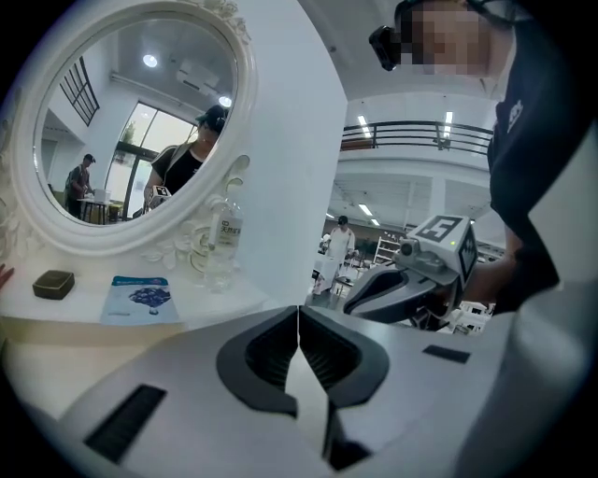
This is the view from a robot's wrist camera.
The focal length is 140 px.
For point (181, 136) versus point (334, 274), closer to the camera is point (181, 136).
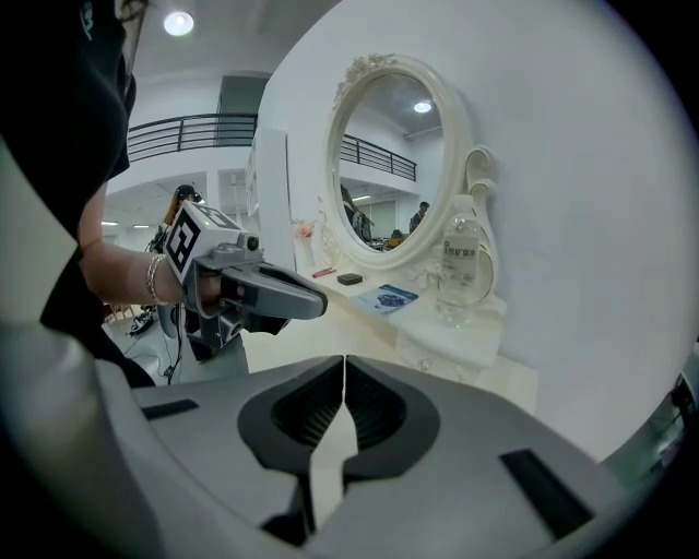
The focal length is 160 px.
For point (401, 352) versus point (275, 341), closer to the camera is point (401, 352).
